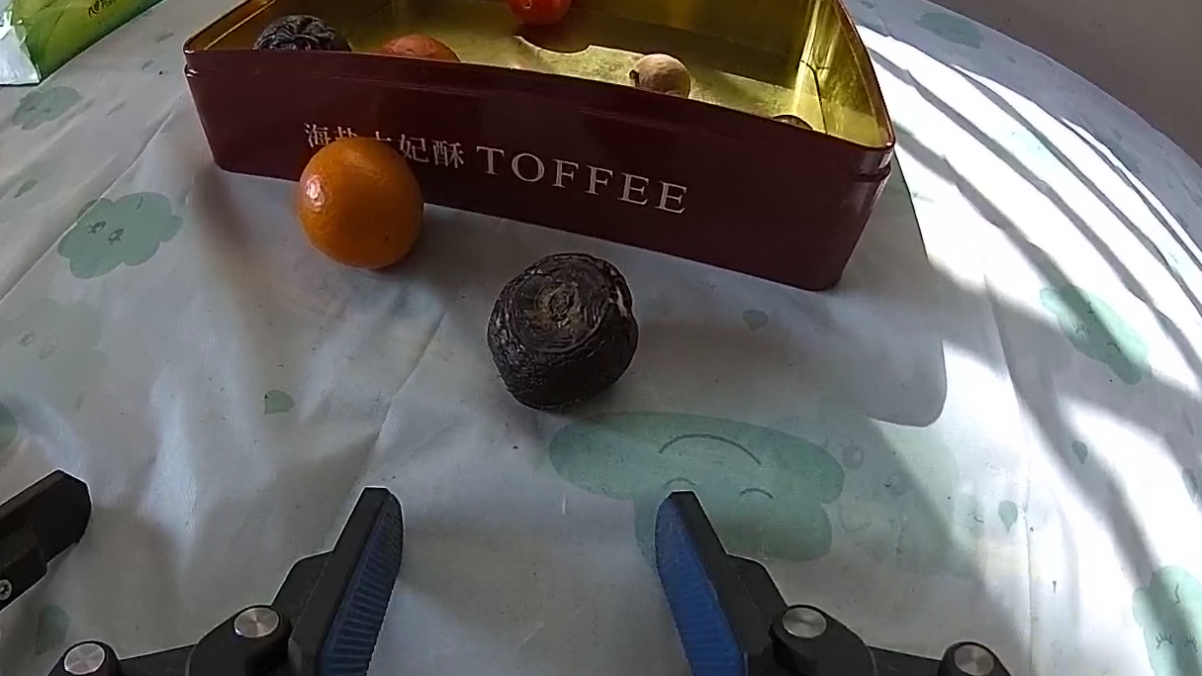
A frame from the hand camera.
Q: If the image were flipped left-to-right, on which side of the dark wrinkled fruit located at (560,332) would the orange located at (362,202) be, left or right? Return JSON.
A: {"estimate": "right"}
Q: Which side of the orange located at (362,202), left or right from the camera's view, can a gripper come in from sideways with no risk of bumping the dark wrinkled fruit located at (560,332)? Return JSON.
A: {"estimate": "left"}
